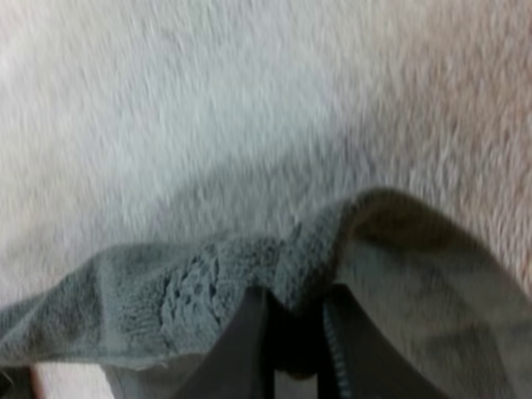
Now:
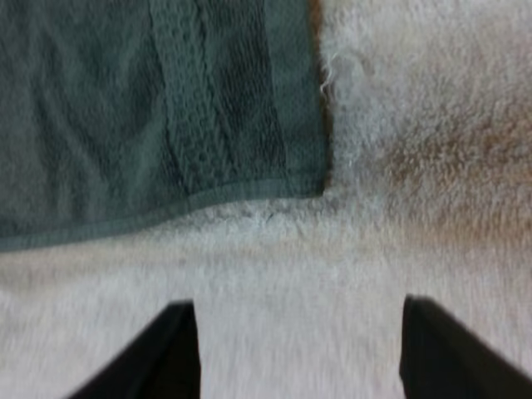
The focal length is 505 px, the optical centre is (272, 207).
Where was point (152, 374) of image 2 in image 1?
on the gripper
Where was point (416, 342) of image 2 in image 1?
on the gripper
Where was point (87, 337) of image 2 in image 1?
out of view
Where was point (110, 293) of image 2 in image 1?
out of view
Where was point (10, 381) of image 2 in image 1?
out of view
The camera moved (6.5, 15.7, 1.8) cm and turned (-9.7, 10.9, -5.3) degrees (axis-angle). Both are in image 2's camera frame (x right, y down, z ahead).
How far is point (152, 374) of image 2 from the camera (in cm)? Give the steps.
In image 1: it moves with the camera, so can't triangulate
Estimated depth ≈ 7.6 cm
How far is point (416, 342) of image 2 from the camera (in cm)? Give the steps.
In image 1: it moves with the camera, so can't triangulate
Estimated depth ≈ 13.1 cm
